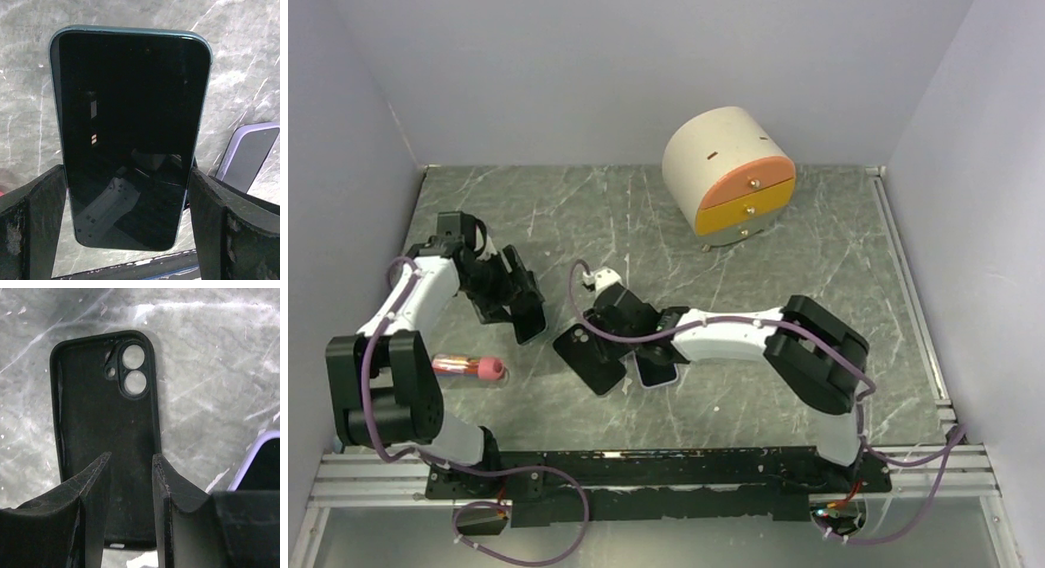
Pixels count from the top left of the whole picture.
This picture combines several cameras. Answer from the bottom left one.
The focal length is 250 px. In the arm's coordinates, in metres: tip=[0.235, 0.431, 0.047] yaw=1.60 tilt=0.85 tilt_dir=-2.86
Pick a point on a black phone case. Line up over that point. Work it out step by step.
Black phone case: pixel (106, 399)
Where the gripper would land: (146, 450)
Offset right in the image ≈ -0.029 m
Offset up in the image ≈ 0.036 m
Image right, in the arm's axes = (cos(yaw), sin(yaw)) = (cos(1.60), sin(1.60)) = (-0.029, 1.000)
Image up, in the arm's axes = (-sin(yaw), cos(yaw)) = (-1.000, -0.029)
Move = offset right · image right + offset up · image up = -0.029 · (-0.029, 1.000) + 0.036 · (-1.000, -0.029) = (-0.035, -0.030) m
Goal = tip + move = (0.235, 0.431) + (-0.035, -0.030) = (0.200, 0.401) m
Distance to move = √((-0.035)² + (-0.030)²) = 0.046 m
Lined up to begin with (within 0.02 m)? 0.046 ≥ 0.02, so no
